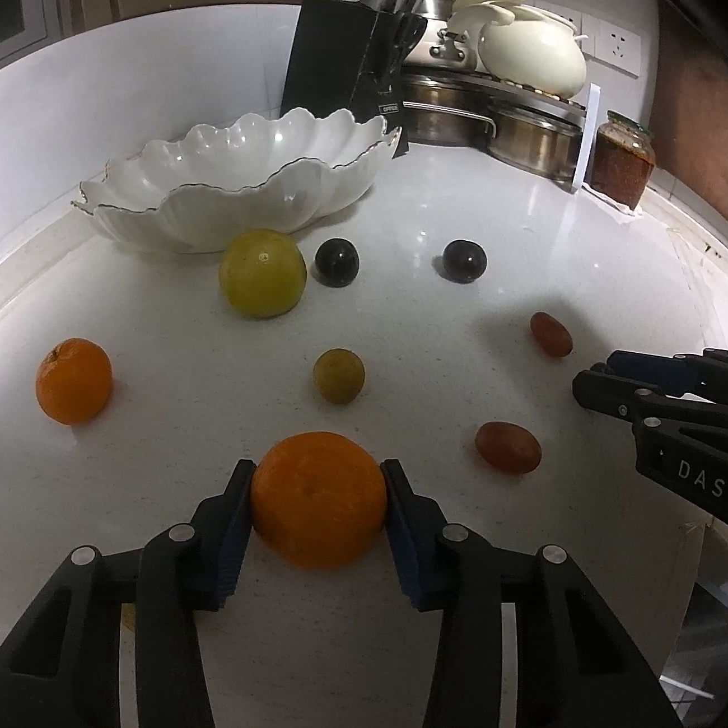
Would a gripper entering from the left border of the photo reach the white scalloped bowl seen at (238, 174) sooner than one entering from the right border? Answer: yes
Would the gripper need to open wider for the small green fruit seen at (339, 376) than for the yellow-green citrus? Answer: no
Suppose we store range-from-camera for the small green fruit seen at (339, 376) and the large orange seen at (319, 499). Which gets the minimum of the two ranges, the small green fruit seen at (339, 376) or the large orange seen at (319, 499)? Answer: the large orange
If you ran a tape measure from the lens to each object, which of the large orange seen at (319, 499) or the yellow-green citrus would give the larger reading? Answer: the yellow-green citrus
Should the robot plan a wider path for the yellow-green citrus than for the small green fruit seen at (339, 376)? Answer: yes
